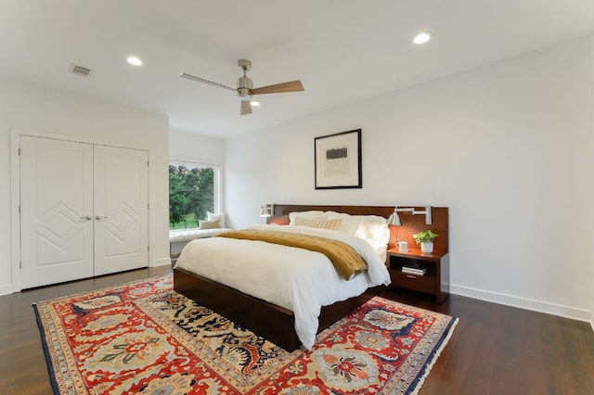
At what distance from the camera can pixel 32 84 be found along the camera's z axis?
3525 millimetres

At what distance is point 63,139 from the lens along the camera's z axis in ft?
12.3

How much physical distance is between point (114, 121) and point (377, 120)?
13.4 feet

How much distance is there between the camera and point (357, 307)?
9.10ft

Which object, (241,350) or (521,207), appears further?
(521,207)

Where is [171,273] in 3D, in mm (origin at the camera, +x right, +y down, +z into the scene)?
(-1969, 1199, 4172)

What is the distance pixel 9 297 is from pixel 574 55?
6742mm

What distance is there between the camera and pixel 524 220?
282cm

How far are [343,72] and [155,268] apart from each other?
14.0 ft

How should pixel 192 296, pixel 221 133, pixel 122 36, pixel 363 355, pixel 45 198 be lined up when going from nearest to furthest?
pixel 363 355, pixel 122 36, pixel 192 296, pixel 45 198, pixel 221 133

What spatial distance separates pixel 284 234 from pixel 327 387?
1.79m

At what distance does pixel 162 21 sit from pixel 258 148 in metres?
3.55

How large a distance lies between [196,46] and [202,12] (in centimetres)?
53

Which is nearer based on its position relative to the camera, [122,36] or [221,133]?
[122,36]

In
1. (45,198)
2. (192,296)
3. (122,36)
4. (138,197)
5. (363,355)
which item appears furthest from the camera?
(138,197)

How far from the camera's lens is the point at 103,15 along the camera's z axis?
2.19 metres

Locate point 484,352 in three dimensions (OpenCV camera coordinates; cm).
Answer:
(142, 118, 202)

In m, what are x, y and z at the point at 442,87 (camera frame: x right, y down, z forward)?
(1.83, -1.38, 3.35)

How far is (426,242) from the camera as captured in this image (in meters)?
3.22

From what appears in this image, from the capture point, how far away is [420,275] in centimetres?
312

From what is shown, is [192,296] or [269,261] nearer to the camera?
[269,261]

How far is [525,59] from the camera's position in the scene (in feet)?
9.27

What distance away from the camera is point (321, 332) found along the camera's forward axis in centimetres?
232
